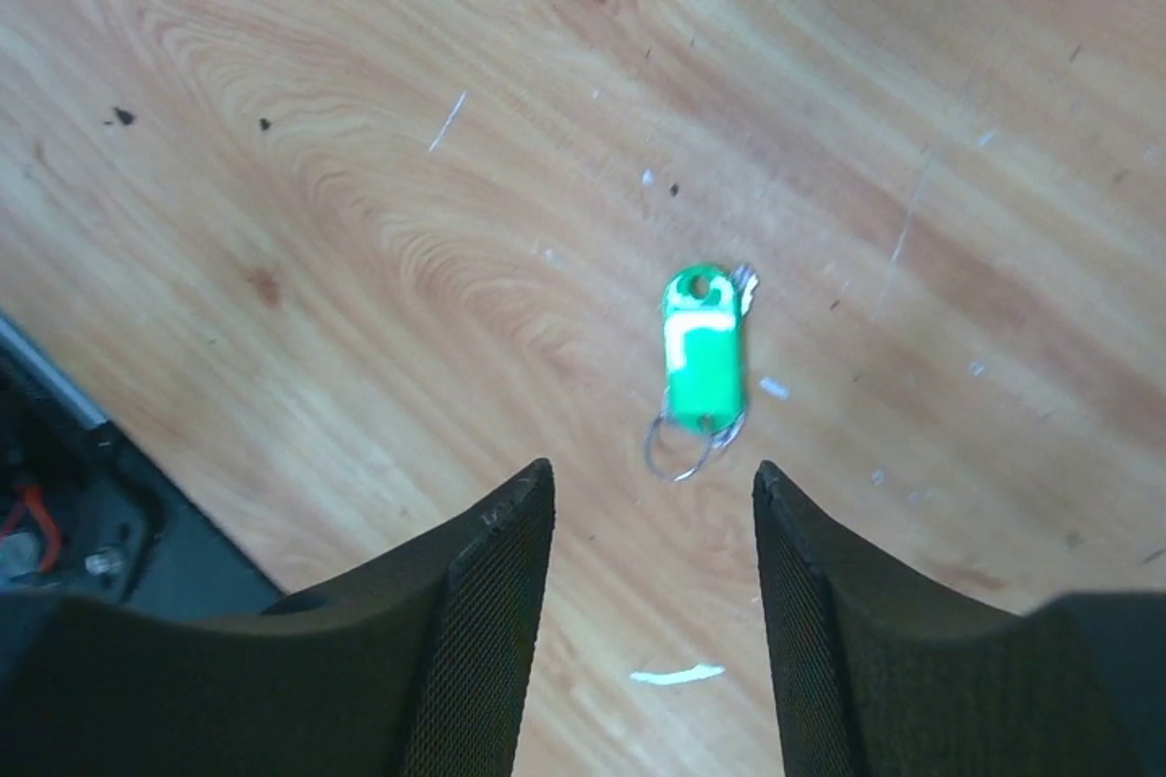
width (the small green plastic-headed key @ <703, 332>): 0.022 m
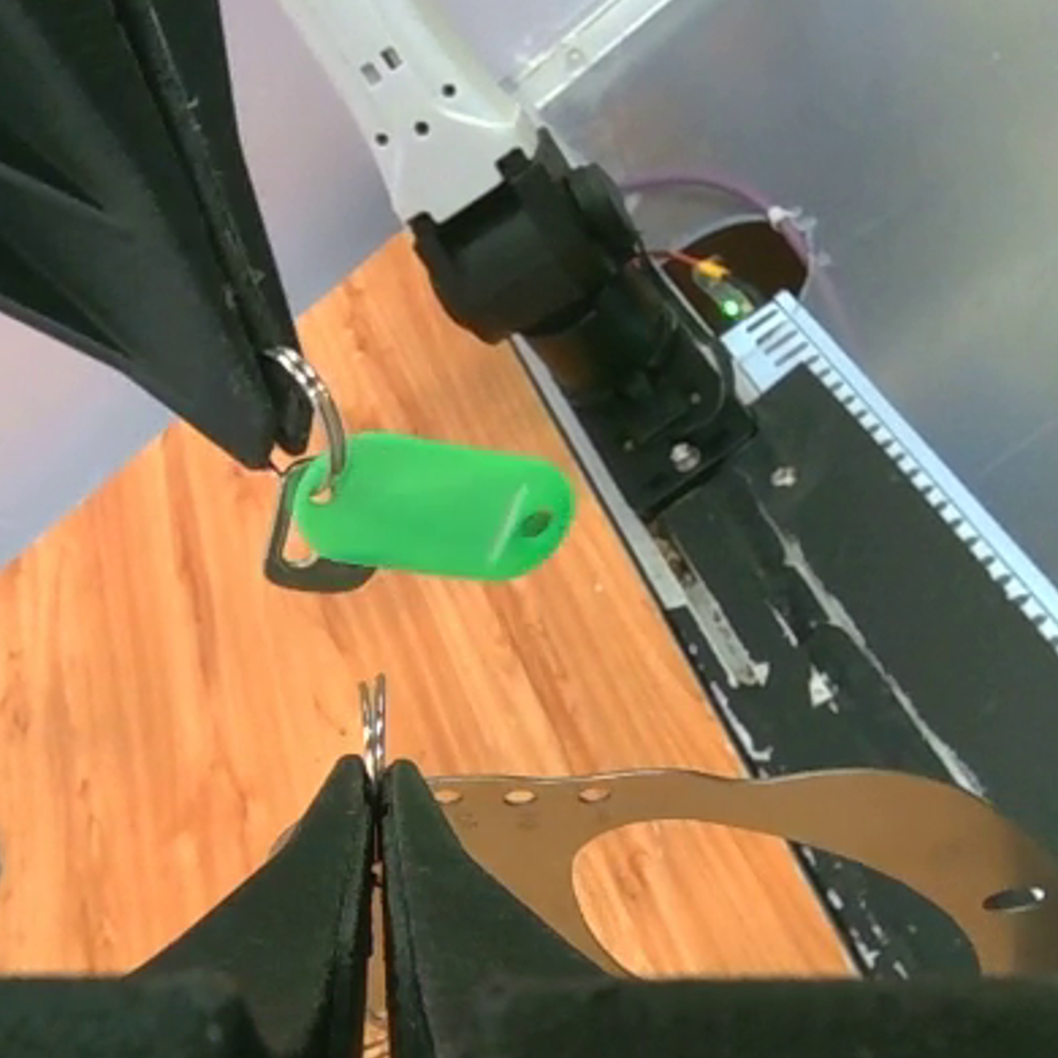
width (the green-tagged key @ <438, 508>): 0.019 m
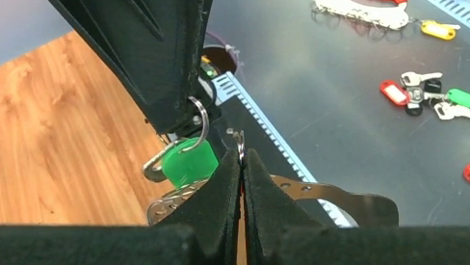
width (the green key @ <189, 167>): 0.021 m
